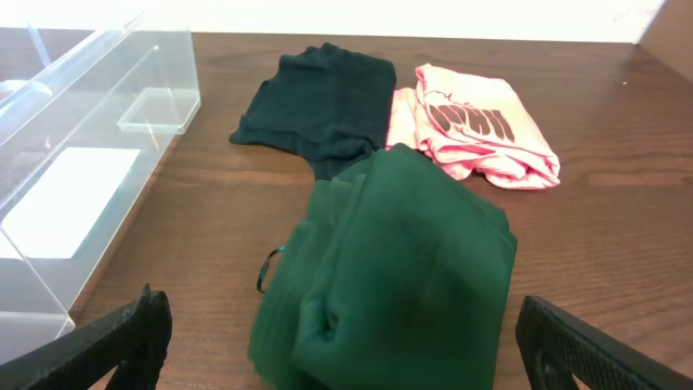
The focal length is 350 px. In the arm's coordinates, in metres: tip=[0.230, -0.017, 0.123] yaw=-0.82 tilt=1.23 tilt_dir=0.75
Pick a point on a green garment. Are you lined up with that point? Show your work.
Green garment: at (379, 319)
Going straight down, the gripper lands: below the picture
Offset right in the picture ≈ 0.018 m
Offset up in the picture ≈ 0.037 m
Picture right, in the arm's axes = (cos(yaw), sin(yaw)) = (cos(-0.82), sin(-0.82)) = (0.682, -0.731)
Picture up, in the arm's axes = (-sin(yaw), cos(yaw)) = (0.731, 0.682)
Move = offset right × picture right + offset up × picture up = 0.018 × (0.682, -0.731) + 0.037 × (0.731, 0.682) = (0.039, 0.012) m
New position = tip + move = (0.230, -0.017) + (0.039, 0.012) = (0.269, -0.005) m
Length of the move = √(0.039² + 0.012²) = 0.041 m
Lined up (within 0.02 m)? 0.041 ≥ 0.02, so no
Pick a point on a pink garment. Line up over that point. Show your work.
Pink garment: at (460, 119)
Going straight down, the gripper lands: below the picture
Offset right in the picture ≈ 0.107 m
Offset up in the picture ≈ 0.236 m
Picture right, in the arm's axes = (cos(yaw), sin(yaw)) = (cos(-0.82), sin(-0.82)) = (0.682, -0.731)
Picture up, in the arm's axes = (-sin(yaw), cos(yaw)) = (0.731, 0.682)
Move = offset right × picture right + offset up × picture up = 0.107 × (0.682, -0.731) + 0.236 × (0.731, 0.682) = (0.245, 0.083) m
New position = tip + move = (0.230, -0.017) + (0.245, 0.083) = (0.475, 0.066) m
Length of the move = √(0.245² + 0.083²) = 0.259 m
Lined up before the move (within 0.02 m)? 0.259 ≥ 0.02, so no
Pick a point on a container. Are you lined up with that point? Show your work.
Container: at (100, 91)
Going straight down, the gripper lands: below the picture
Offset right in the picture ≈ -0.168 m
Offset up in the picture ≈ 0.177 m
Picture right, in the arm's axes = (cos(yaw), sin(yaw)) = (cos(-0.82), sin(-0.82)) = (0.682, -0.731)
Picture up, in the arm's axes = (-sin(yaw), cos(yaw)) = (0.731, 0.682)
Move = offset right × picture right + offset up × picture up = -0.168 × (0.682, -0.731) + 0.177 × (0.731, 0.682) = (0.015, 0.244) m
New position = tip + move = (0.230, -0.017) + (0.015, 0.244) = (0.245, 0.227) m
Length of the move = √(0.015² + 0.244²) = 0.244 m
Lined up (within 0.02 m)? 0.244 ≥ 0.02, so no
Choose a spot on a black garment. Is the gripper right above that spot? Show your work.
Black garment: at (316, 115)
Going straight down, the gripper lands: below the picture
Offset right in the picture ≈ -0.029 m
Offset up in the picture ≈ 0.274 m
Picture right, in the arm's axes = (cos(yaw), sin(yaw)) = (cos(-0.82), sin(-0.82)) = (0.682, -0.731)
Picture up, in the arm's axes = (-sin(yaw), cos(yaw)) = (0.731, 0.682)
Move = offset right × picture right + offset up × picture up = -0.029 × (0.682, -0.731) + 0.274 × (0.731, 0.682) = (0.181, 0.208) m
New position = tip + move = (0.230, -0.017) + (0.181, 0.208) = (0.411, 0.191) m
Length of the move = √(0.181² + 0.208²) = 0.276 m
Lined up (within 0.02 m)? 0.276 ≥ 0.02, so no
